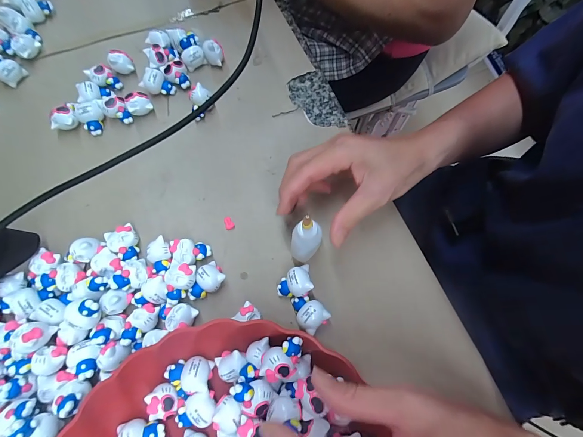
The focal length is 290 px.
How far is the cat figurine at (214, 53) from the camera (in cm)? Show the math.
Endpoints: (209, 39), (218, 67)
Real size ≈ 3.4 cm
Size in pixels = √((218 − 209)² + (67 − 39)²) = 29 px
Depth = focal length × real size / size in pixels = 290 × 3.4 / 29 = 34.0 cm
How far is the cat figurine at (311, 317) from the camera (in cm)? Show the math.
Endpoints: (323, 305), (300, 328)
Real size ≈ 2.9 cm
Size in pixels = √((323 − 300)² + (328 − 305)²) = 33 px
Depth = focal length × real size / size in pixels = 290 × 2.9 / 33 = 25.5 cm
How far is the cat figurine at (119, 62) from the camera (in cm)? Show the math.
Endpoints: (107, 62), (133, 62)
Real size ≈ 3.0 cm
Size in pixels = 133 − 107 = 26 px
Depth = focal length × real size / size in pixels = 290 × 3.0 / 26 = 33.5 cm
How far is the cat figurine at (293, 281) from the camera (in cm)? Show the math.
Endpoints: (277, 285), (314, 285)
Real size ≈ 3.3 cm
Size in pixels = 314 − 277 = 37 px
Depth = focal length × real size / size in pixels = 290 × 3.3 / 37 = 25.9 cm
